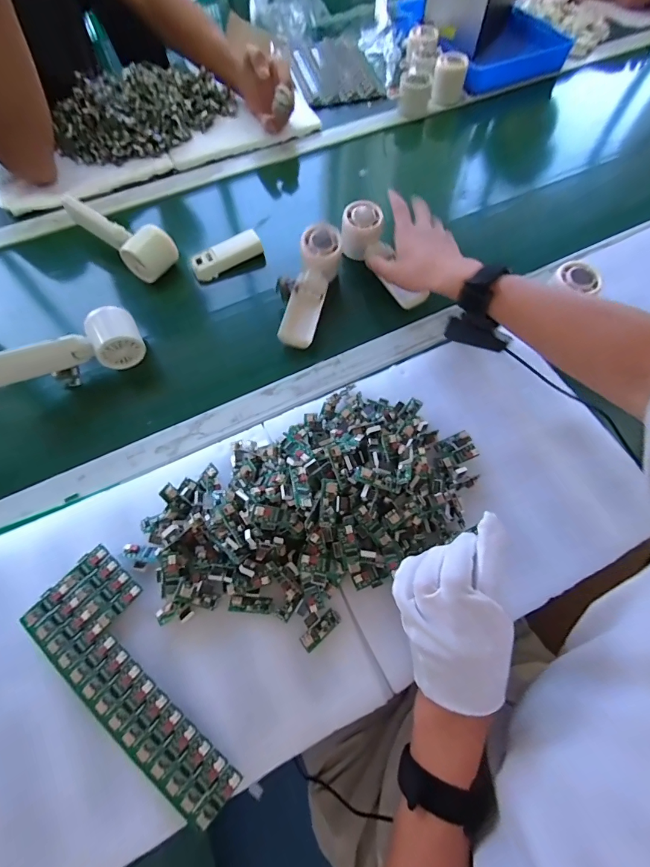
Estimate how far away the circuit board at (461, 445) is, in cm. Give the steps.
Edges: (441, 456), (473, 443)
Actual size: about 3.5 cm
Size in pixels = sqrt((473 - 441)^2 + (456 - 443)^2) = 35 px
Focal length: about 390 px
Depth = focal length * actual size / size in pixels = 390 * 3.5 / 35 = 39.0 cm
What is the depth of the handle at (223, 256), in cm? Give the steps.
Edges: (193, 273), (260, 240)
Actual size: about 10.7 cm
Size in pixels = sqrt((260 - 193)^2 + (273 - 240)^2) = 75 px
Depth = focal length * actual size / size in pixels = 390 * 10.7 / 75 = 55.6 cm
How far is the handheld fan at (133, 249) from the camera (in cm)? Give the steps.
Edges: (64, 196), (158, 279)
Actual size: about 17.4 cm
Size in pixels = sqrt((158 - 64)^2 + (279 - 196)^2) = 125 px
Depth = focal length * actual size / size in pixels = 390 * 17.4 / 125 = 54.3 cm
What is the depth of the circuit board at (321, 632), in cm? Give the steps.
Edges: (336, 610), (302, 644)
Actual size: about 4.2 cm
Size in pixels = sqrt((336 - 302)^2 + (644 - 610)^2) = 48 px
Depth = focal length * actual size / size in pixels = 390 * 4.2 / 48 = 34.1 cm
